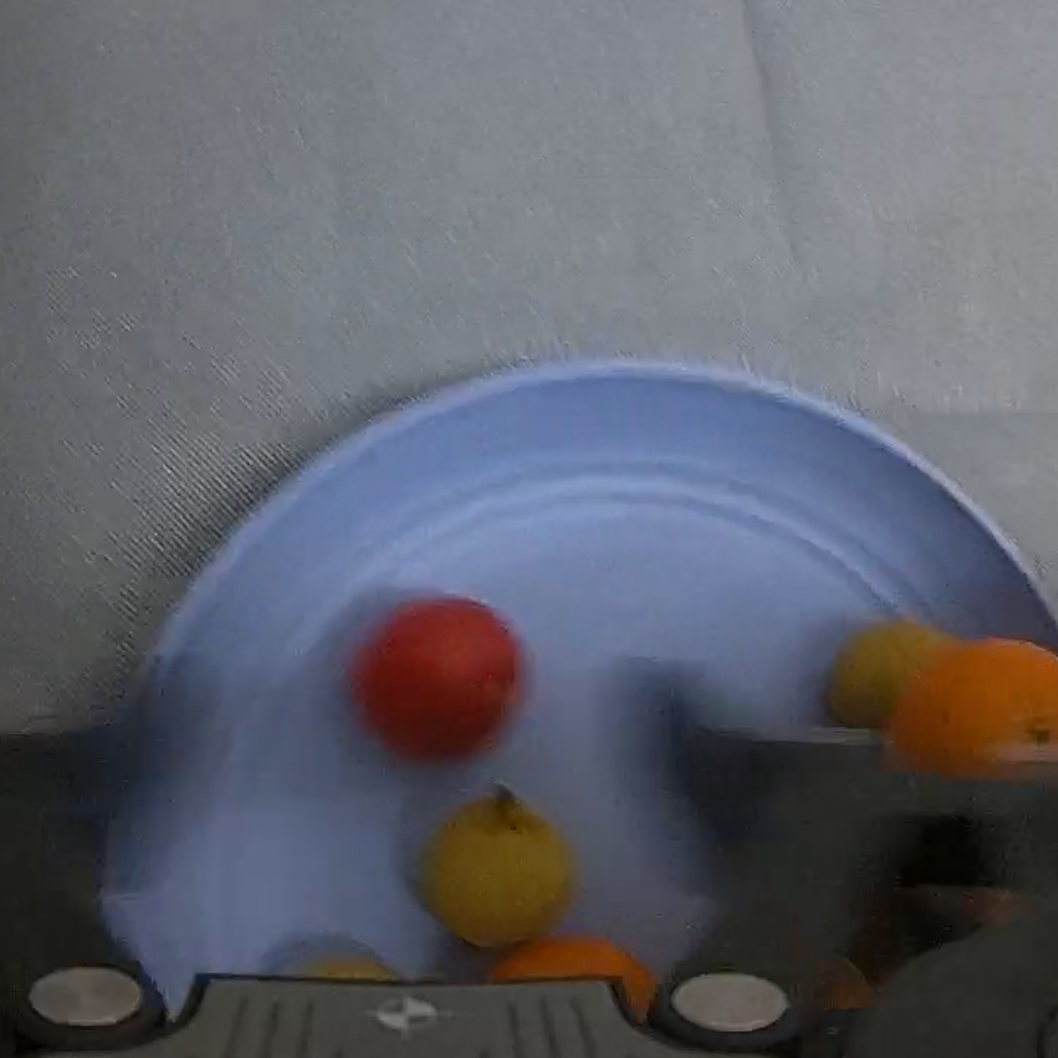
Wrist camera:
To bring the blue plate located at (595, 448) to the red tomato located at (436, 679), is the motion to the right or to the left in the image? -> Left.
Is the red tomato located at (436, 679) small enough across to fit between gripper fingers set to 2 inches? Return a boolean. -> True
Relative to the photo, should the blue plate located at (595, 448) be pushed down or up so it arrives at the red tomato located at (436, 679)? -> Down.
